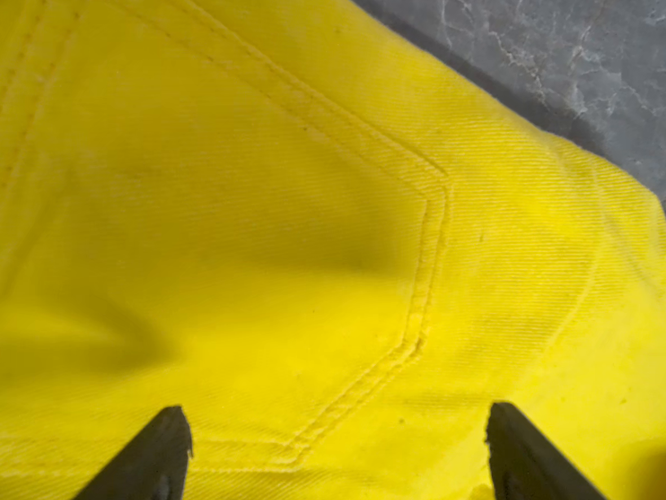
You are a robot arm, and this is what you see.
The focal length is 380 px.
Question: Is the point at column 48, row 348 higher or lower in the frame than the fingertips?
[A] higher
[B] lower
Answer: A

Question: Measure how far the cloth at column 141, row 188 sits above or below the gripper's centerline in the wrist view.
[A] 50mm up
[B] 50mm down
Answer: A

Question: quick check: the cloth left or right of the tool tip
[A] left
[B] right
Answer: A

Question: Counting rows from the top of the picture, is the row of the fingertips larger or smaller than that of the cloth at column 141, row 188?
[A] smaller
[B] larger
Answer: B

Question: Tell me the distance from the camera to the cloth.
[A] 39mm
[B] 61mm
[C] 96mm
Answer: C

